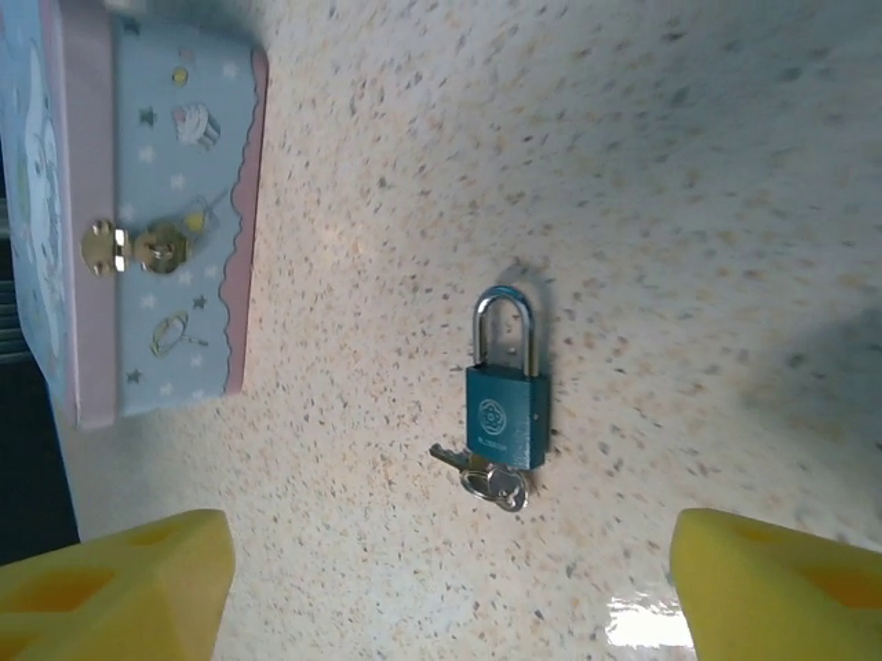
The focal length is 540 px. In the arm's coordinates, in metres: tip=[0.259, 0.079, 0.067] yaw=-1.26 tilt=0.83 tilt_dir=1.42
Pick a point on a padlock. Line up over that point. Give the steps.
Padlock: pixel (509, 413)
Going straight down, the gripper lands at: (614, 453)
Gap right in the image ≈ -0.025 m
Gap up in the image ≈ 0.008 m
Image right, in the arm's axes = (cos(yaw), sin(yaw)) = (cos(-1.26), sin(-1.26)) = (0.306, -0.952)
Image up, in the arm's axes = (-sin(yaw), cos(yaw)) = (0.952, 0.306)
Move = gap right × image right + gap up × image up = -0.025 × (0.306, -0.952) + 0.008 × (0.952, 0.306) = (0.000, 0.026) m
Goal = tip + move = (0.259, 0.079) + (0.000, 0.026) = (0.259, 0.105) m
Length of the move = √(0.000² + 0.026²) = 0.026 m
Lined up before moving (within 0.02 m)? 0.026 ≥ 0.02, so no
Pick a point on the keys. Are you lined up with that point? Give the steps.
Keys: pixel (485, 478)
Going straight down, the gripper lands at: (614, 453)
Gap right in the image ≈ -0.037 m
Gap up in the image ≈ -0.014 m
Image right, in the arm's axes = (cos(yaw), sin(yaw)) = (cos(-1.26), sin(-1.26)) = (0.306, -0.952)
Image up, in the arm's axes = (-sin(yaw), cos(yaw)) = (0.952, 0.306)
Move = gap right × image right + gap up × image up = -0.037 × (0.306, -0.952) + (-0.014) × (0.952, 0.306) = (-0.025, 0.031) m
Goal = tip + move = (0.259, 0.079) + (-0.025, 0.031) = (0.234, 0.110) m
Length of the move = √((-0.025)² + 0.031²) = 0.040 m
Lined up (within 0.02 m)? 0.040 ≥ 0.02, so no
